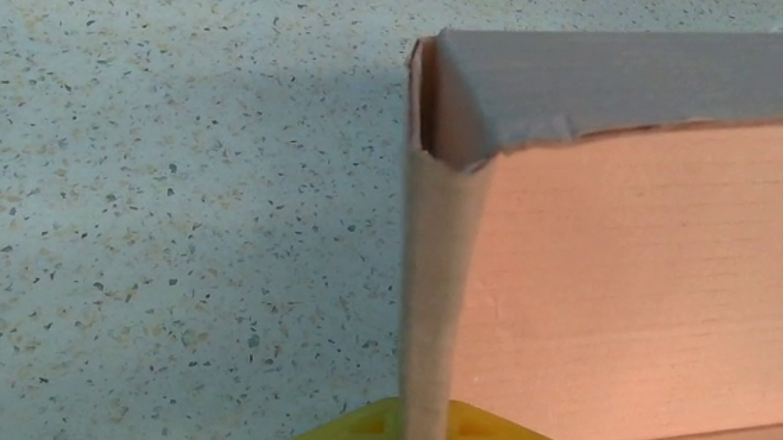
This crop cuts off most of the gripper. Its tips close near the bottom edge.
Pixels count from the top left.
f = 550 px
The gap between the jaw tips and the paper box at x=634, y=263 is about 5 cm.
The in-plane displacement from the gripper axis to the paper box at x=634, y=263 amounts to 4 cm to the right and 2 cm up.
